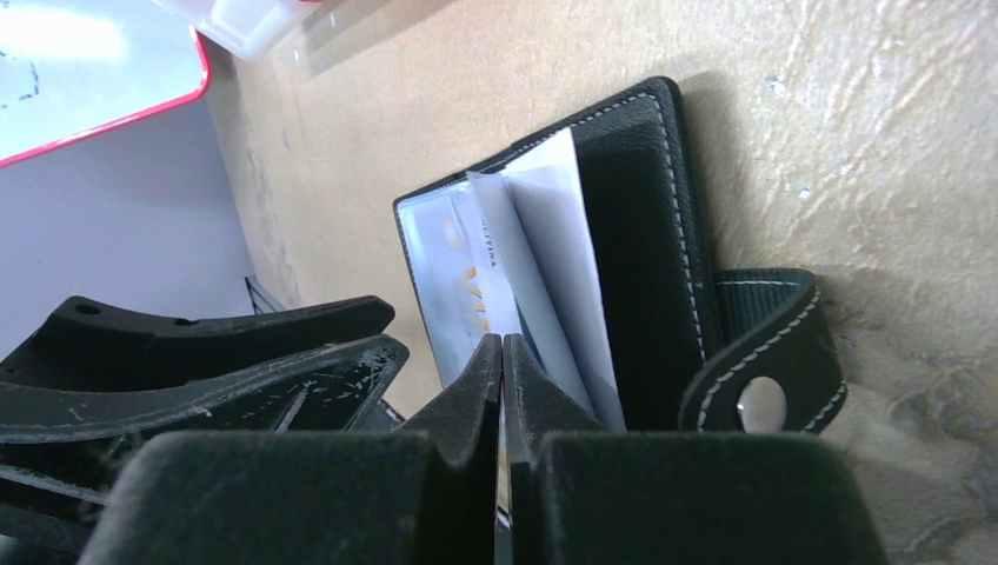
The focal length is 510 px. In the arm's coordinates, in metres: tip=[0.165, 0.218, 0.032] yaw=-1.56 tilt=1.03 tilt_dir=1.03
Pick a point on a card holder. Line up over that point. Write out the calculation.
Card holder: at (709, 389)
Spot straight below the gripper: (565, 320)
Error right in the image ≈ 0.069 m
Error up in the image ≈ 0.028 m, after correcting for the viewing angle (in raw pixels, the point is below the landing spot)
Image right, in the arm's axes = (cos(yaw), sin(yaw)) = (cos(-1.56), sin(-1.56)) = (0.011, -1.000)
Image up, in the arm's axes = (-sin(yaw), cos(yaw)) = (1.000, 0.011)
Move = error right × image right + error up × image up = 0.069 × (0.011, -1.000) + 0.028 × (1.000, 0.011) = (0.029, -0.069) m
Target = tip + move = (0.165, 0.218) + (0.029, -0.069) = (0.194, 0.149) m
Distance to move = √(0.029² + (-0.069)²) = 0.075 m
Already lined up (within 0.02 m)? 0.075 ≥ 0.02, so no
